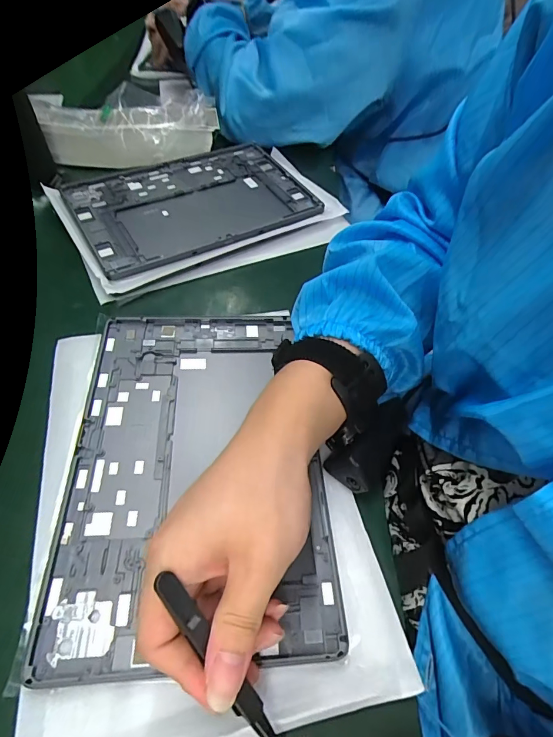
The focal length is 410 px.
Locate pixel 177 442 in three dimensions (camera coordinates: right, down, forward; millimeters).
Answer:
(-71, 53, 296)

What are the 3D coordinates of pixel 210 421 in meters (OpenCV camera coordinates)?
(-0.049, 0.039, 0.310)

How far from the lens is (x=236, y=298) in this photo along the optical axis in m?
0.399

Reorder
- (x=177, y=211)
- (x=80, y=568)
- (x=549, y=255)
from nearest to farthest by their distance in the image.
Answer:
(x=549, y=255), (x=80, y=568), (x=177, y=211)

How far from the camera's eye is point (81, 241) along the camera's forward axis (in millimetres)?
417

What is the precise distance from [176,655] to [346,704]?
96 mm

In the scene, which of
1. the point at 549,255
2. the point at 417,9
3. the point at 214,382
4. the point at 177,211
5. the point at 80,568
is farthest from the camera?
the point at 417,9

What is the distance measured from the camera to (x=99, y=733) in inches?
7.82

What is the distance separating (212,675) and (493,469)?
17.6 centimetres

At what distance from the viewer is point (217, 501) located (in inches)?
7.54

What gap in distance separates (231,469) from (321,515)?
0.093 meters

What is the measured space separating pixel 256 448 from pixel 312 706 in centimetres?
13.2

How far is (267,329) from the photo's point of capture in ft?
1.223

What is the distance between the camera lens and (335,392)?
24.4cm

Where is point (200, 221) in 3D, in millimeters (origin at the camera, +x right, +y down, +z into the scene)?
(-85, -164, 463)

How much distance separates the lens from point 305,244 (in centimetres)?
45.8

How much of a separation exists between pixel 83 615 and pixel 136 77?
0.893 metres

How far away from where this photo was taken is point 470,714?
0.912 feet

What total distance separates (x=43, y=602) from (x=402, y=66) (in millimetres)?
698

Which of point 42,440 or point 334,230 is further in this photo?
point 334,230

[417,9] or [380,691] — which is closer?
[380,691]

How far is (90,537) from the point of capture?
0.827ft
